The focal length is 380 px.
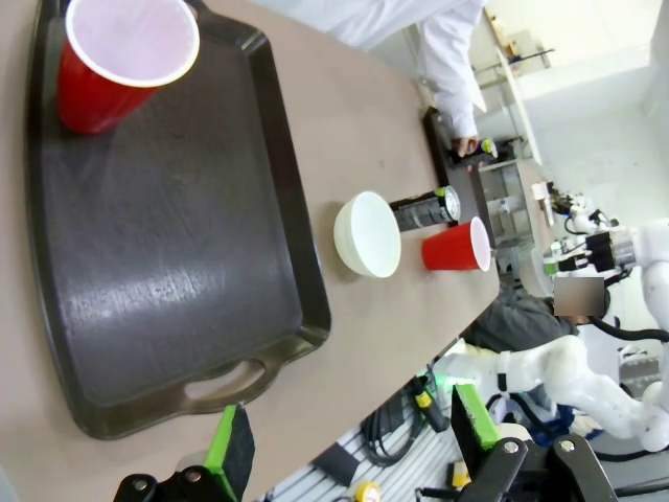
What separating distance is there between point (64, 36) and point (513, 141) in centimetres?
371.7

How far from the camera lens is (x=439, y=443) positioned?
0.96m

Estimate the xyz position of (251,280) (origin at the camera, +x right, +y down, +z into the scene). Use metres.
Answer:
(-0.078, 0.022, 0.387)

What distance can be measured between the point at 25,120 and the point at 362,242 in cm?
38.2

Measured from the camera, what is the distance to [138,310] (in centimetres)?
28.7

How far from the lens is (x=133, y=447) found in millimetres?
253

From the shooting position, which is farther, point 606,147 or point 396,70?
point 606,147

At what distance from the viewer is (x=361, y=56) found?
616 millimetres

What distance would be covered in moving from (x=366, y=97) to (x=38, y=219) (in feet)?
1.74

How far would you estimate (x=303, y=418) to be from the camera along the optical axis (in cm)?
40.4

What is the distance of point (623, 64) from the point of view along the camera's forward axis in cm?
232.3

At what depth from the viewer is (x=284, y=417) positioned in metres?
0.39

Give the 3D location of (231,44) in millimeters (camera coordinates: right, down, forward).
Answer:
(-116, -263, 405)

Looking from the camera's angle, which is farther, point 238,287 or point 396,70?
point 396,70

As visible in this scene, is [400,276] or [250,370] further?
[400,276]

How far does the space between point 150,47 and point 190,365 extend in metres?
0.27

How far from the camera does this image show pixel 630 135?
111.02 inches

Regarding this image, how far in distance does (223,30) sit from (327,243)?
29.4 centimetres

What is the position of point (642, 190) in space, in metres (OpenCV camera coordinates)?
(3.183, -0.688, 2.828)

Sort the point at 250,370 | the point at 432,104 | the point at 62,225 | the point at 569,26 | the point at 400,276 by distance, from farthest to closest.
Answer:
the point at 569,26
the point at 432,104
the point at 400,276
the point at 250,370
the point at 62,225

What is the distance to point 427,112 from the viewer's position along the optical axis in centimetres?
75.1

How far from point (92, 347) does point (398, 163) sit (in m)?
0.55

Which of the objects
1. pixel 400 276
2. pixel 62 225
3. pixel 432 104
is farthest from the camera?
pixel 432 104
